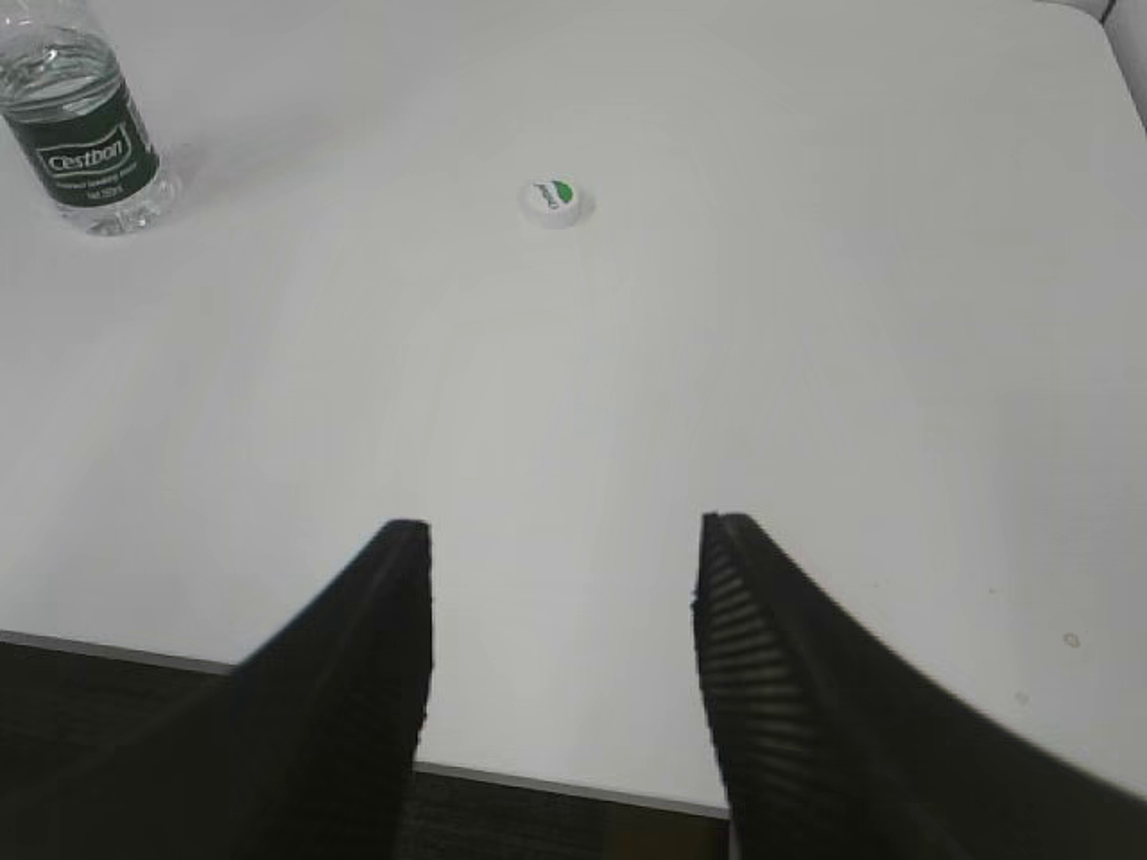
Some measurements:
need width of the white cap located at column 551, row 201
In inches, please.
Around 1.3 inches, I'd say.
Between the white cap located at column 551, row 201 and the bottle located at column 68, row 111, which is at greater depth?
The white cap is farther.
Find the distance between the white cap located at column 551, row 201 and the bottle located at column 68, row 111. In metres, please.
About 0.236 metres.
